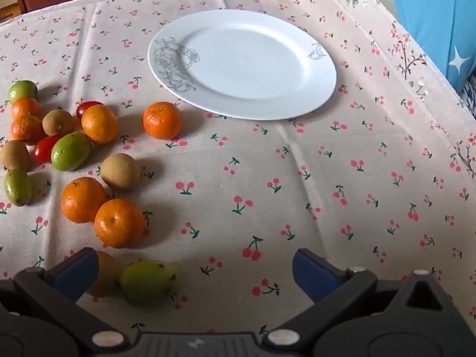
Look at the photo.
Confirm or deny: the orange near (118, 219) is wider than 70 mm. nope
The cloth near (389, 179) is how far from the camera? 22.8 cm
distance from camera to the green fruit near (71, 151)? 21.6 cm
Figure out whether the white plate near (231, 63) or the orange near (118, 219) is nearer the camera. the orange
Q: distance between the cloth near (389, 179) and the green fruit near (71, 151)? 27.2 cm
